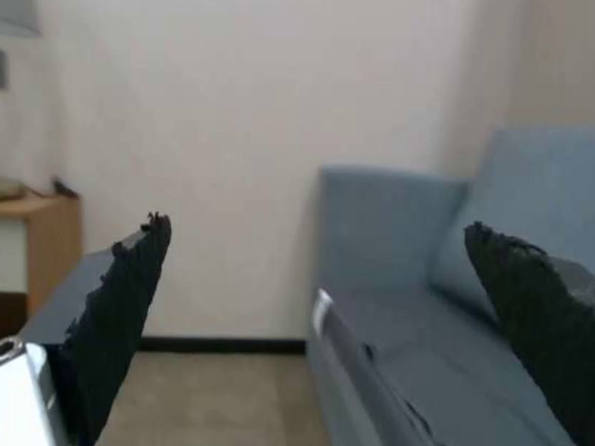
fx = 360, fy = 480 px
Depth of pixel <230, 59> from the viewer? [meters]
1.24

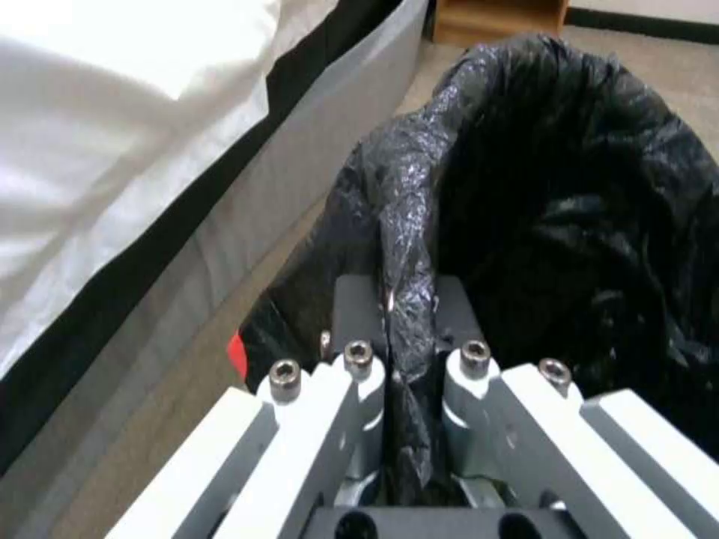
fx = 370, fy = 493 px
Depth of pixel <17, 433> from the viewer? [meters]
0.29

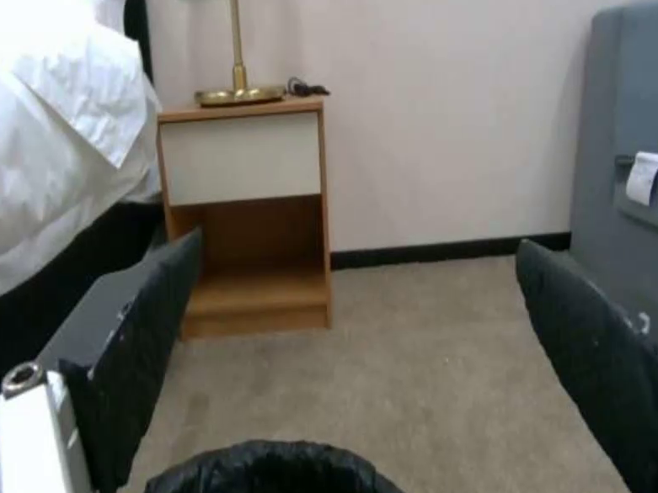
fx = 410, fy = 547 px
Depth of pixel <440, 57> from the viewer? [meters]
1.25

